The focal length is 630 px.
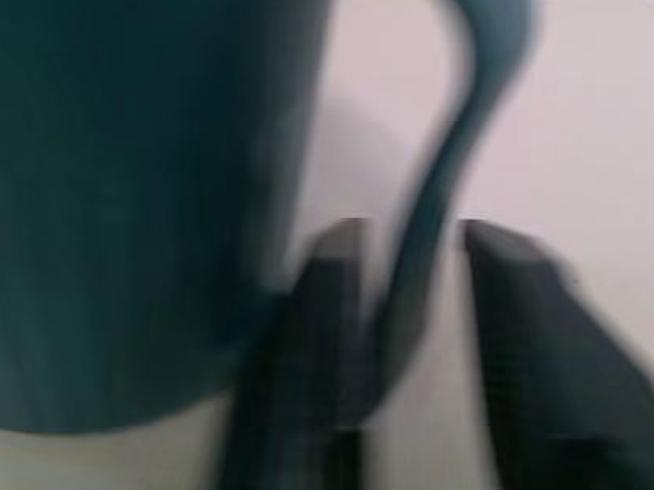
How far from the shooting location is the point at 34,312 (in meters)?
0.084

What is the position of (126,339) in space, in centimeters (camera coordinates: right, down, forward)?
(-2.8, 1.3, 8.9)

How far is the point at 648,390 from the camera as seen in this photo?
66 mm

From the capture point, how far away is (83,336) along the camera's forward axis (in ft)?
0.286

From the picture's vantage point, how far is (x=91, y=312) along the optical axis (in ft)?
0.276

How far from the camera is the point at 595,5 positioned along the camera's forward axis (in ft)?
1.085

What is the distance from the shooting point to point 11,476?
0.319 feet

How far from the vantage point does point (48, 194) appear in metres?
0.071

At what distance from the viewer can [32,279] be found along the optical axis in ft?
0.260

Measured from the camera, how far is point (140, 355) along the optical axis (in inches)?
3.62

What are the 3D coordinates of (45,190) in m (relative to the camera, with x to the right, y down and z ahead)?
(-0.032, -0.006, 0.071)
